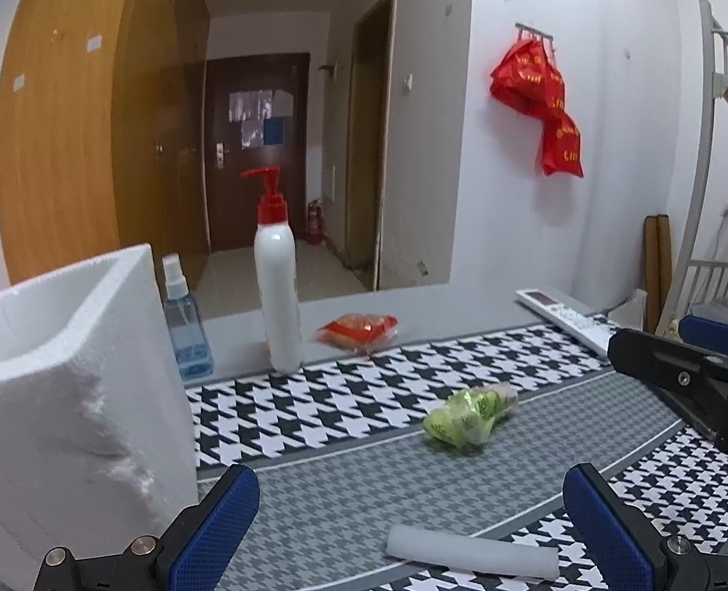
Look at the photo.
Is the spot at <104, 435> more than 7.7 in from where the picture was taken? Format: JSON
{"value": false}
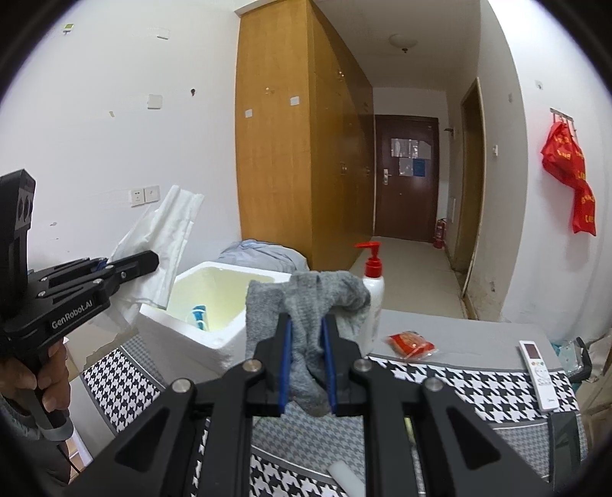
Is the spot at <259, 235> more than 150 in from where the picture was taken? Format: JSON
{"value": false}
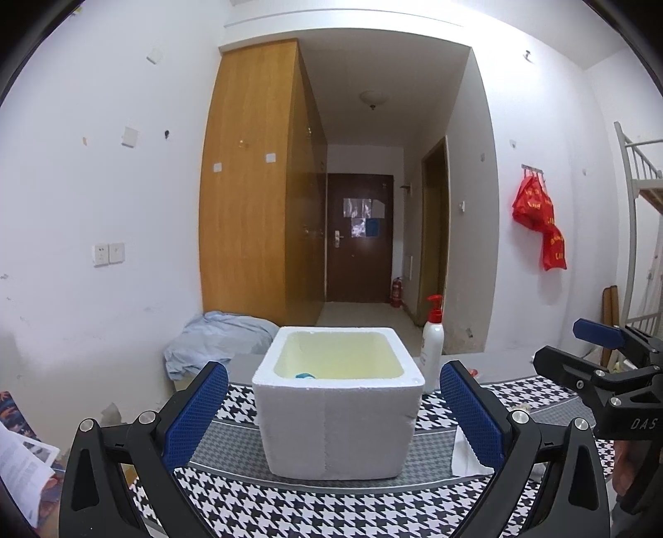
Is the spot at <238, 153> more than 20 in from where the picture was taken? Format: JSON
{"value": true}
